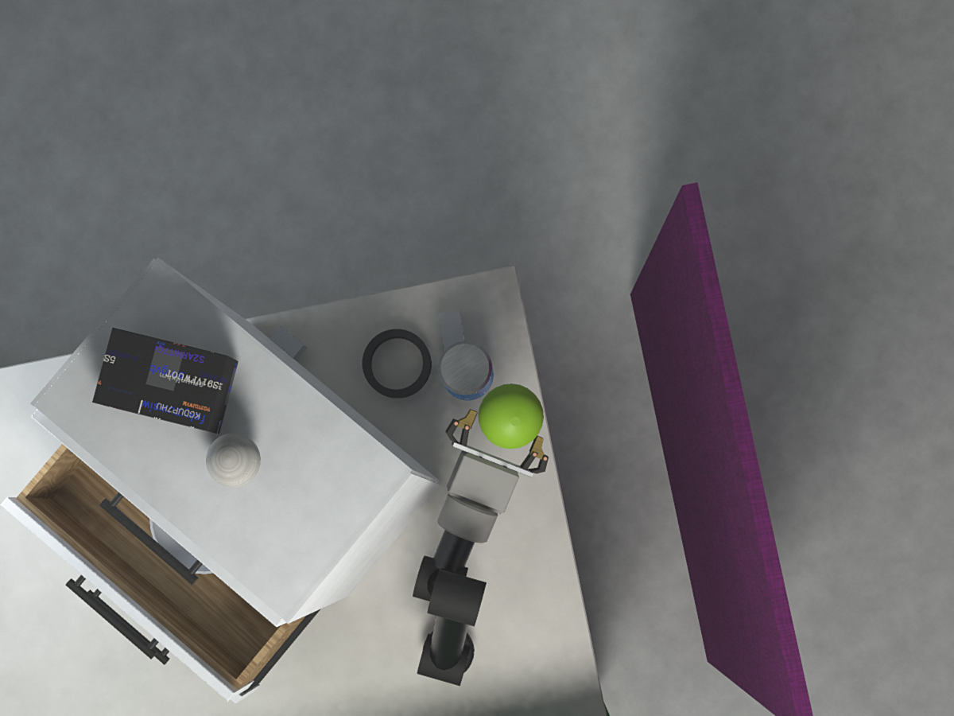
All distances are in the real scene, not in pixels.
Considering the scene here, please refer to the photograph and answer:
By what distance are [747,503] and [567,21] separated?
132.2 centimetres

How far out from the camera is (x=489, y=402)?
1.920 metres

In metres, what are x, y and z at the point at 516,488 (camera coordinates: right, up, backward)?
(0.056, -0.186, -2.175)

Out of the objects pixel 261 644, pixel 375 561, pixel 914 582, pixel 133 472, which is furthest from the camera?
pixel 914 582

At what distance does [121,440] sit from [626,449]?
54.00 inches

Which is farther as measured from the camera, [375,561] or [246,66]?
[246,66]

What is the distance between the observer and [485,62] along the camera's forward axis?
2.917m

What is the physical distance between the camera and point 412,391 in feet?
7.120

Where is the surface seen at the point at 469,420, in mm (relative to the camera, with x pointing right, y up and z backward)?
(-10, -79, -1939)

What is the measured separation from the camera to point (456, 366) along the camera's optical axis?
2085mm

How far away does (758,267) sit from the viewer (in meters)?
2.860

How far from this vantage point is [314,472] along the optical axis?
63.90 inches

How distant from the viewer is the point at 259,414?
1631mm

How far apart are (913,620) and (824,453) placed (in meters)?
0.341

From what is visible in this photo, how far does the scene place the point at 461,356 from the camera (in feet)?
6.846

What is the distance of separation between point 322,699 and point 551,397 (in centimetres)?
88.1

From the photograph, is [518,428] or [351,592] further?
[351,592]

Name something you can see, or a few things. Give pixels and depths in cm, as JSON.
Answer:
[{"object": "box", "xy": [165, 380], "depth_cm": 157.9}]
